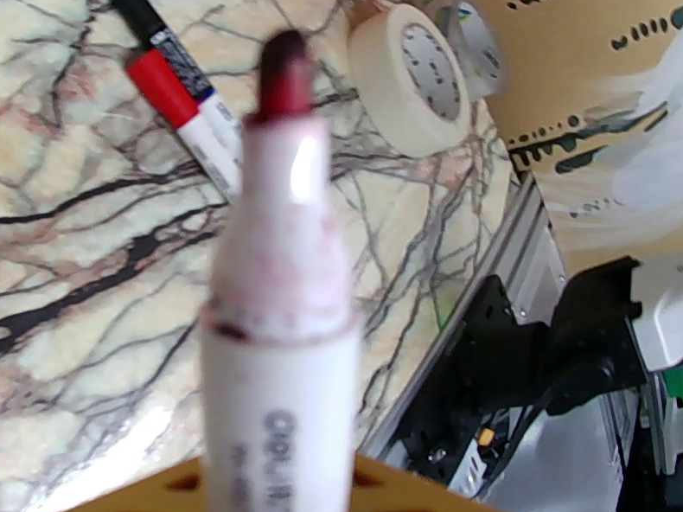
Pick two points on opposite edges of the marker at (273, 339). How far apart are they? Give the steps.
Real size ≈ 1.4 cm
Edge pixels: (201, 339), (361, 339)
Size in the image = 361 - 201 = 160 px
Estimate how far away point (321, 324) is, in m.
0.046
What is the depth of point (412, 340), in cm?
37.1
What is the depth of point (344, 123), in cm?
38.0
